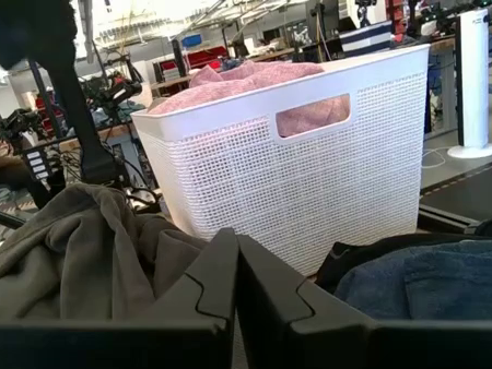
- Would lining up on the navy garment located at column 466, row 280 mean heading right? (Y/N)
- Y.
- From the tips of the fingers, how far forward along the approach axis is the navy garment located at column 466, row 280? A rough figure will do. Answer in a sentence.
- Along the tool axis, the navy garment located at column 466, row 280 sits beyond the tool tip by 0.08 meters.
